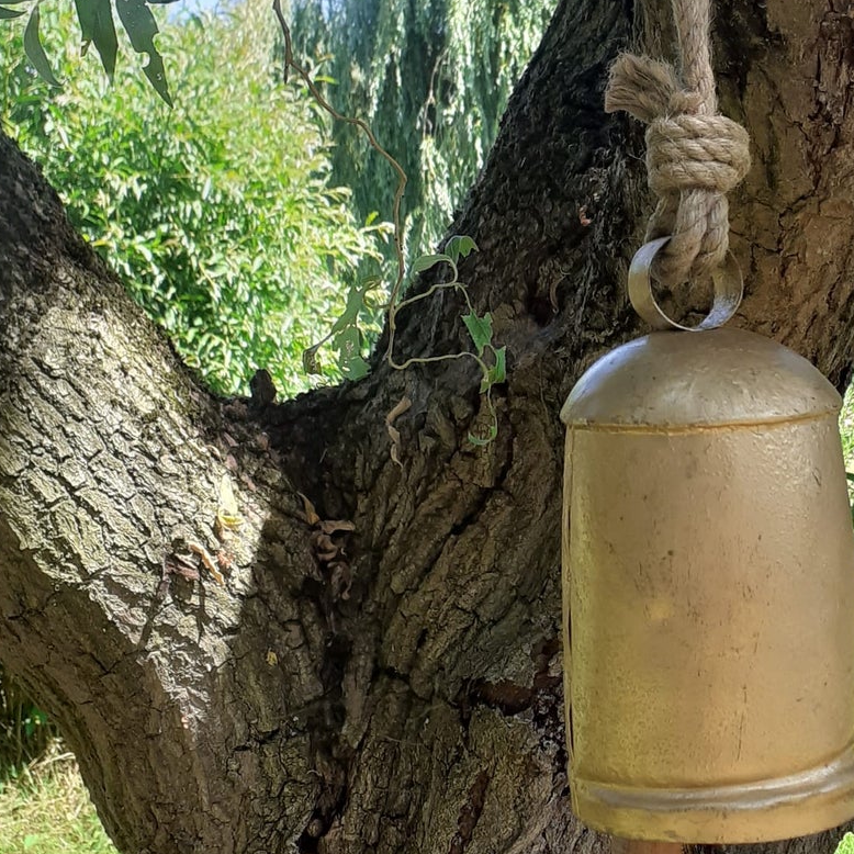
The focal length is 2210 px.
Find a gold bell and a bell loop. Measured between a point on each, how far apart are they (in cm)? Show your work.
Gold bell: at (709, 591), depth ~ 89.5 cm
Bell loop: at (650, 302), depth ~ 91.5 cm
Offset across the image ~ 11.8 cm
Depth offset = 91.5 - 89.5 = 2.0 cm
Straight-line distance = sqrt(offset across the image**2 + depth offset**2) = sqrt(11.8**2 + 2.0**2) = 12.0 cm
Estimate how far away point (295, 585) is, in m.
1.260
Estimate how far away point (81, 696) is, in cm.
120.7
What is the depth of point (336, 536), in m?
1.289
